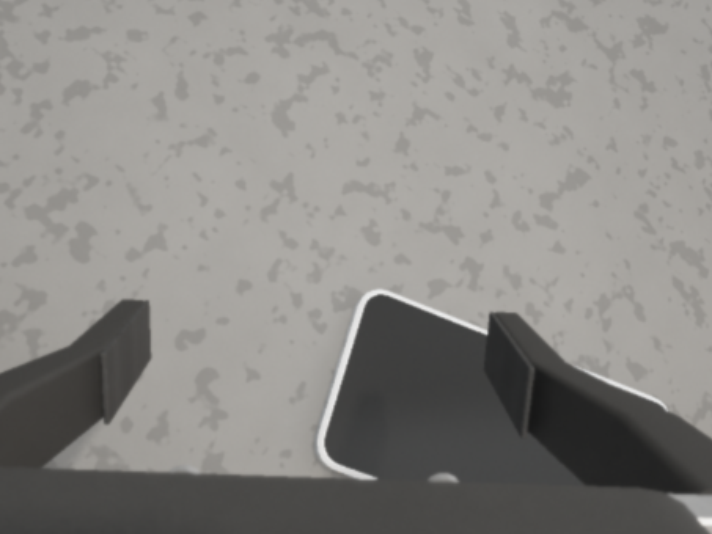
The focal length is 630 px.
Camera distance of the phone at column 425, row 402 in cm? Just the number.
25.7

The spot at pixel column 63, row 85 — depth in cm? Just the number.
25.3

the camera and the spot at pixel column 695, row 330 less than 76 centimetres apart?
yes

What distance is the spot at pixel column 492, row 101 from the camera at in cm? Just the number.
31.8

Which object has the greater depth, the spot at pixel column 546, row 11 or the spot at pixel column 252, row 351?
spot at pixel column 546, row 11

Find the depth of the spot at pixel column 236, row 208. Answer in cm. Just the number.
26.2

